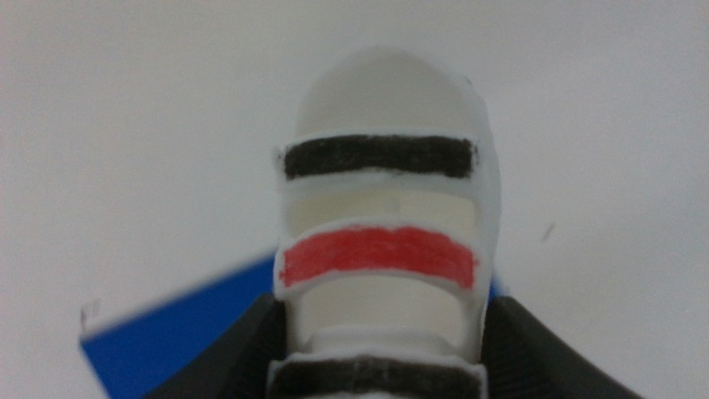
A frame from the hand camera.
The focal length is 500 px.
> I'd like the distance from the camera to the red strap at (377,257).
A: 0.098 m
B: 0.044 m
A
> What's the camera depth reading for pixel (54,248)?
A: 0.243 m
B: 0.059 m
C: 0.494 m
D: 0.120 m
A
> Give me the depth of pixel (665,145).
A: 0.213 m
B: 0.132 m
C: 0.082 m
A
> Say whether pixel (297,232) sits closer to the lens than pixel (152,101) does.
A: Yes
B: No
A
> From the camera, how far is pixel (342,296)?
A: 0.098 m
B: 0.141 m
A
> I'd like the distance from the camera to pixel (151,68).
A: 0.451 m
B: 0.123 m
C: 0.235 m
C
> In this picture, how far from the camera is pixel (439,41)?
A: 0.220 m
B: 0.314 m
A
